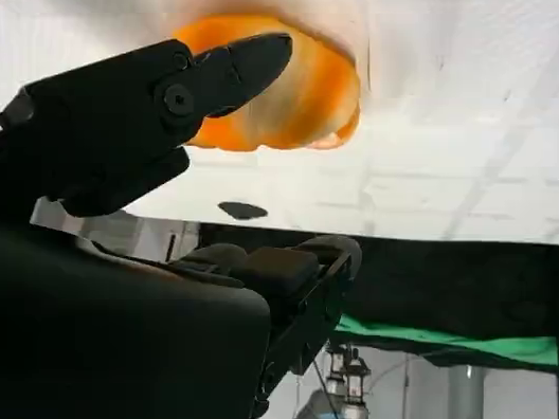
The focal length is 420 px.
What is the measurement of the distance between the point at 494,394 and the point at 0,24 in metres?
1.86

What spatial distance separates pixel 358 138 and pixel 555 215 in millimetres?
211

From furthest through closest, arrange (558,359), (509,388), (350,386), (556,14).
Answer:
(509,388) → (350,386) → (558,359) → (556,14)

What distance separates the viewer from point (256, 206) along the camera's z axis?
47.4cm

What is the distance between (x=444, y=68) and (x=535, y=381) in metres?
1.80

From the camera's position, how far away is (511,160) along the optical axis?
10.71 inches

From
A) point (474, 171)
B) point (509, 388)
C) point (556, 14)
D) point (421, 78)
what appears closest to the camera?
point (556, 14)

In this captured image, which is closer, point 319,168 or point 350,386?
point 319,168

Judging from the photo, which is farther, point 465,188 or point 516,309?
point 516,309

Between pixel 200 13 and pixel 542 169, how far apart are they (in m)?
0.24

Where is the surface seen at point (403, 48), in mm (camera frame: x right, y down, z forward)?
(55, -72, 181)

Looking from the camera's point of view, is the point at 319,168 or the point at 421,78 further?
the point at 319,168

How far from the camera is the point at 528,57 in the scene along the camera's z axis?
17.5 centimetres

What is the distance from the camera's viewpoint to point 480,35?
0.17 m

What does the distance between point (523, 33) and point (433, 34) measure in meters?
0.03

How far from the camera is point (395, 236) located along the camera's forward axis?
0.50 meters

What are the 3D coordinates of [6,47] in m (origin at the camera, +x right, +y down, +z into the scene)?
(-0.151, -0.090, 0.226)

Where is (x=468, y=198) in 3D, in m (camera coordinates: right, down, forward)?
(0.160, -0.009, 0.350)

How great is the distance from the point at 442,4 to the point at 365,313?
2.300 feet

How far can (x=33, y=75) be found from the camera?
0.828 ft

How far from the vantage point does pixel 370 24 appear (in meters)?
0.17

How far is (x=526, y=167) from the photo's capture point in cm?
28.1

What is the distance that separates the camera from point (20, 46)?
22.4cm
